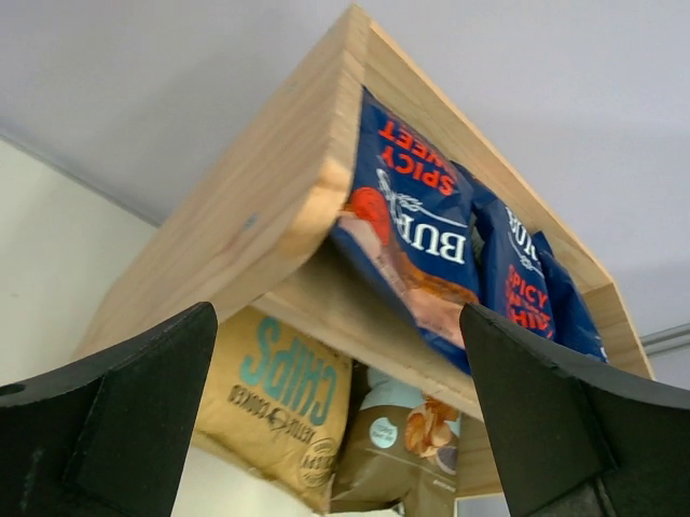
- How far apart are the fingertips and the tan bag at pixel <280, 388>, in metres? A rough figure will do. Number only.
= 0.21
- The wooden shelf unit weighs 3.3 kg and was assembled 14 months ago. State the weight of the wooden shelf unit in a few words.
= 3.3 kg
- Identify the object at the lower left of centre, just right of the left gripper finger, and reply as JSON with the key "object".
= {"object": "bag of chips"}
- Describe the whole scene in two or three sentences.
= A tilted view shows a light wooden shelf unit holding snack bags, with dark blue bags on the upper level and tan and brownish bags below. Two black gripper fingers reach in from the bottom left and bottom right. The surroundings are plain and pale.
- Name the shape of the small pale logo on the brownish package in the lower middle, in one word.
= Circle
